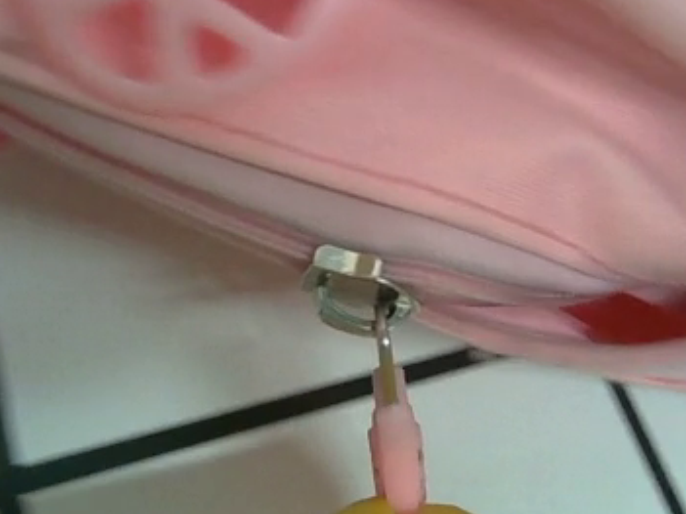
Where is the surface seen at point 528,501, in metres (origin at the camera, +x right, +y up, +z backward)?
(0.030, -0.039, -0.121)

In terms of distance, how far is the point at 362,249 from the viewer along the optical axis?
84 millimetres

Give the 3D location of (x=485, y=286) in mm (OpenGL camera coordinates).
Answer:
(16, -3, -87)

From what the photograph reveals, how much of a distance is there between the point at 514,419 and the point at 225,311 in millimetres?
51

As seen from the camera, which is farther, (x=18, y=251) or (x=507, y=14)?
(x=18, y=251)

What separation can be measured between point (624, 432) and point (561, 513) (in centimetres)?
2.0

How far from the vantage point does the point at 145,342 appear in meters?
0.116

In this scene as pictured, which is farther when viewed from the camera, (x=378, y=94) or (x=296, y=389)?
(x=296, y=389)

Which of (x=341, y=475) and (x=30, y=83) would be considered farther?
(x=341, y=475)

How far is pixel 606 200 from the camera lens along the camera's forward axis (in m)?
0.080

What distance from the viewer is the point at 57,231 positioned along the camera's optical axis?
4.72 inches

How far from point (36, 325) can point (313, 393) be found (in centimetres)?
4.1

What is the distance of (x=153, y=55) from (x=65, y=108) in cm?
1.1

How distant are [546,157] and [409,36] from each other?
0.019 metres

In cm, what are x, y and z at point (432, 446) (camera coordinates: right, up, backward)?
(1.4, -3.0, -12.1)

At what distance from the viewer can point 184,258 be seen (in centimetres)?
12.4

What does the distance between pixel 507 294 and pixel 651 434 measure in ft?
0.207

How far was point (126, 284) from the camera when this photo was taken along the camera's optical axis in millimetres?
119

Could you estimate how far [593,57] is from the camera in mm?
76

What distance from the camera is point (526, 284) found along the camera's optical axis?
0.086 metres

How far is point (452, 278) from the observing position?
3.43 inches
